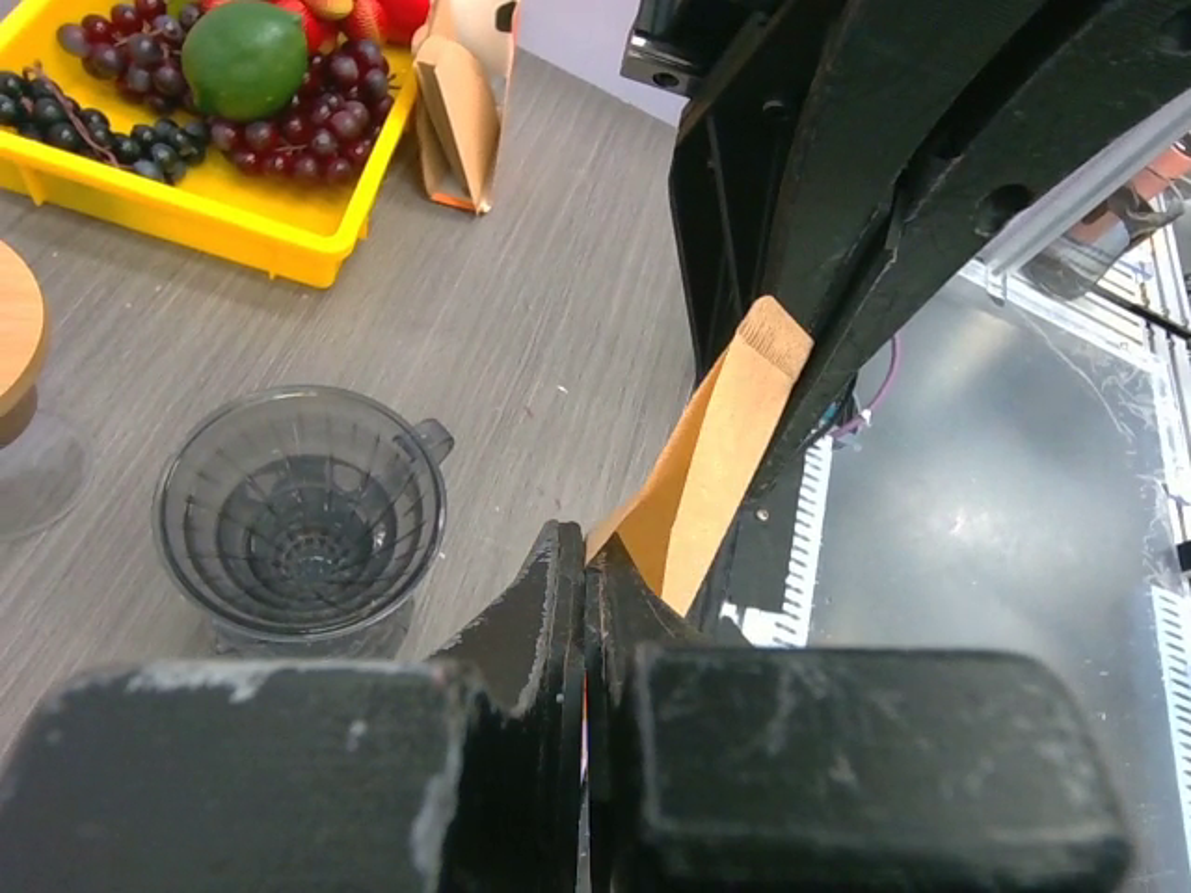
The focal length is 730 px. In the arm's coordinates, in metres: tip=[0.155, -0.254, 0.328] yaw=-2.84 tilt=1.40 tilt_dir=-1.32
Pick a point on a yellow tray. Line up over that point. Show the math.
Yellow tray: pixel (287, 231)
Going straight down, the gripper lands at: (424, 743)
Gap right in the image ≈ -0.126 m
Gap up in the image ≈ 0.289 m
Image right, in the arm's axes = (cos(yaw), sin(yaw)) = (cos(-2.84), sin(-2.84)) = (-0.955, -0.297)
Image up, in the arm's axes = (-sin(yaw), cos(yaw)) = (0.297, -0.955)
Move = gap right × image right + gap up × image up = -0.126 × (-0.955, -0.297) + 0.289 × (0.297, -0.955) = (0.206, -0.239) m
Target = tip + move = (0.155, -0.254) + (0.206, -0.239) = (0.361, -0.493) m
Length of the move = √(0.206² + (-0.239)²) = 0.316 m
Already lined up (within 0.02 m)? 0.316 ≥ 0.02, so no
